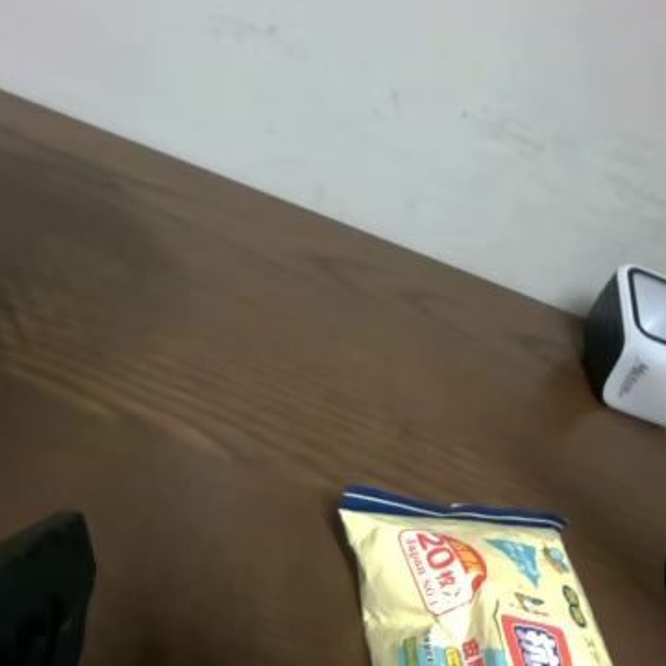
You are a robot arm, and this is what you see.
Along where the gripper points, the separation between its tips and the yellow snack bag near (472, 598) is 10.7 cm.
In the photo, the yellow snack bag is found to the right of the gripper.
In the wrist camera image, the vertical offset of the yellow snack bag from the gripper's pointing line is 13.9 cm down.
